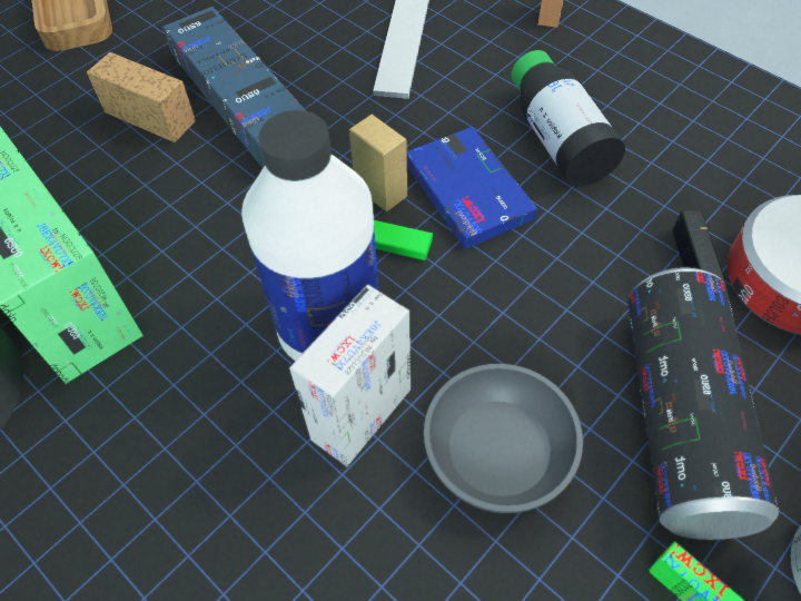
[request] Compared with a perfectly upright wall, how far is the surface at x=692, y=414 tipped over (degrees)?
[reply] 63°.
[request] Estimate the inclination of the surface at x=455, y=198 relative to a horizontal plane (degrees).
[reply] 0°.
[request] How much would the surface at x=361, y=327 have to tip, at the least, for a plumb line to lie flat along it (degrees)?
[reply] 90°.
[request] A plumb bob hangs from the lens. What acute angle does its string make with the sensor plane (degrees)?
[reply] 57°.
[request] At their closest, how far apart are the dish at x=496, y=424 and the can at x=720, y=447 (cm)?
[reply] 3.3 cm.
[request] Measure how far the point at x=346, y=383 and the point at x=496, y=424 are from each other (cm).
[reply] 11.1 cm.
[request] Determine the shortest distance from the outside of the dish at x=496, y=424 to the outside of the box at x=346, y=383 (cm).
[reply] 1.9 cm.
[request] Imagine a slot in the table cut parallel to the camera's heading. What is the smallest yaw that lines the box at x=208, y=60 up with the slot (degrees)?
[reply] 33°.
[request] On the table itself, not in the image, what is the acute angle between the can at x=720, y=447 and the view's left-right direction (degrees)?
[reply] 88°.
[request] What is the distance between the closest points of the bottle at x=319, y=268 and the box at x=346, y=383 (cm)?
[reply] 1.0 cm.
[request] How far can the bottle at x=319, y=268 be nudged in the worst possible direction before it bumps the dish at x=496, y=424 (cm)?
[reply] 5.4 cm.
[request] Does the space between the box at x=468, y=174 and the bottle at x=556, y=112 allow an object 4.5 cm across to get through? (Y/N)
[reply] N.
